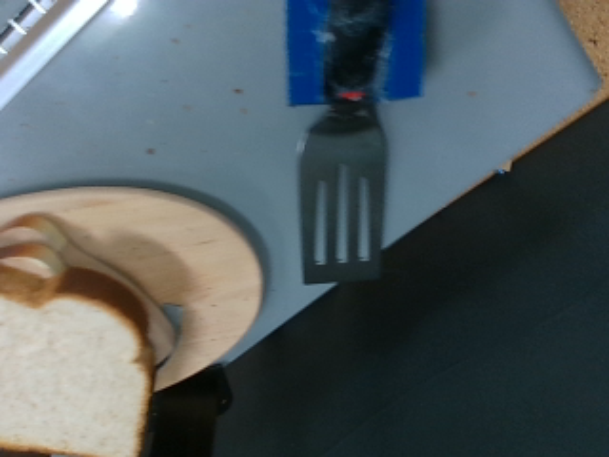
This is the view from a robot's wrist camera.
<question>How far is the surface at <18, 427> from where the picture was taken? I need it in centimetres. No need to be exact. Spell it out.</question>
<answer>twenty-seven centimetres</answer>
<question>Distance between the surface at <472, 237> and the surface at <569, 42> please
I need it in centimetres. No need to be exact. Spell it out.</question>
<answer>twenty-six centimetres</answer>
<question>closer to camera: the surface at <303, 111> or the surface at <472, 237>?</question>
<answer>the surface at <303, 111></answer>
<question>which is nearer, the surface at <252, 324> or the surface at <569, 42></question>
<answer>the surface at <569, 42></answer>
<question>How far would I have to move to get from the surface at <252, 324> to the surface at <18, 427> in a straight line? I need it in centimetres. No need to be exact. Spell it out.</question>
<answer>twelve centimetres</answer>
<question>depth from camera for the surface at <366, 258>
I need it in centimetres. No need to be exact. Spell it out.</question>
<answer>thirty-one centimetres</answer>
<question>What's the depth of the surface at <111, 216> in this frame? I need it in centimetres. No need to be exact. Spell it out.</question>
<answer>twenty-seven centimetres</answer>
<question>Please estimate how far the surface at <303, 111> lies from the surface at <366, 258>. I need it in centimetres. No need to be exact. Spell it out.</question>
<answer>nine centimetres</answer>
